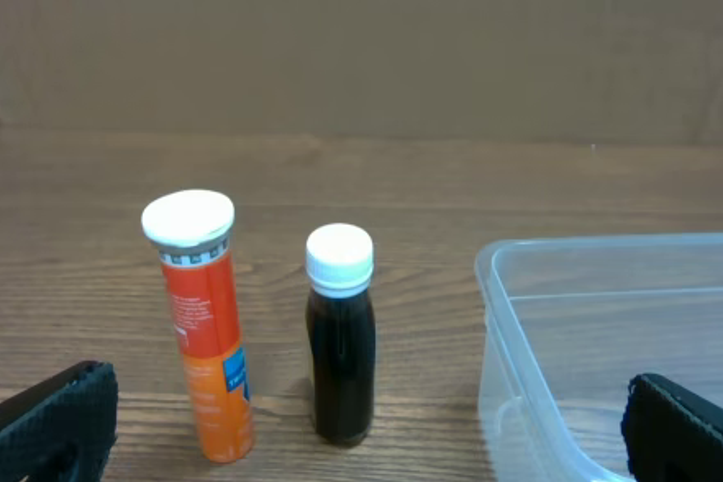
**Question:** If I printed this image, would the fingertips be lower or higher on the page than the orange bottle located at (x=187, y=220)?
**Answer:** lower

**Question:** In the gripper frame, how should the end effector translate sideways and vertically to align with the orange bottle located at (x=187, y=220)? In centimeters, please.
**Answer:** left: 6.8 cm / down: 2.1 cm

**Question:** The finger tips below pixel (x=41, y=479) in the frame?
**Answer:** no

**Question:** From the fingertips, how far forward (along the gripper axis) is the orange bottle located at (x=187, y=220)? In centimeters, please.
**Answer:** 10.5 cm

